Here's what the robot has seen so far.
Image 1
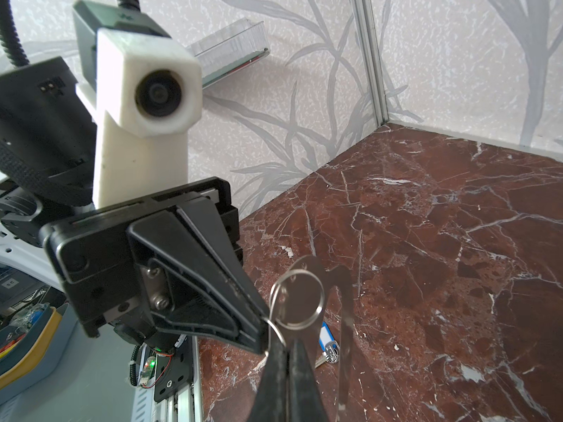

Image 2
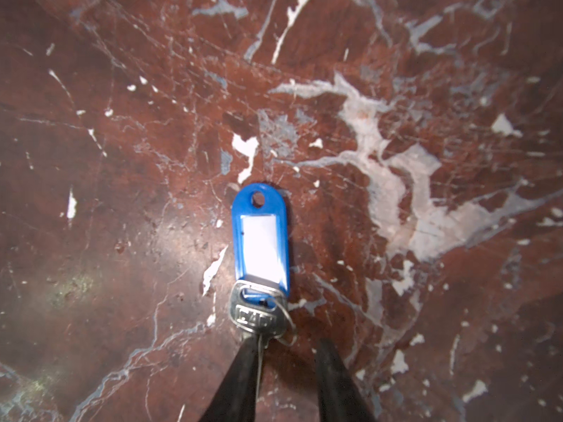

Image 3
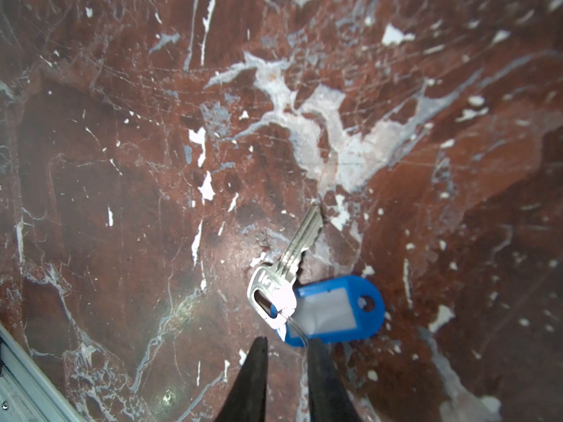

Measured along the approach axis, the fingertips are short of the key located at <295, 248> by 2.2 centimetres.
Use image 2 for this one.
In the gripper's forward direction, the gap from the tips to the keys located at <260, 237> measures 1.8 centimetres.
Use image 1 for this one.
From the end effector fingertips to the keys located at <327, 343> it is 29.4 centimetres.
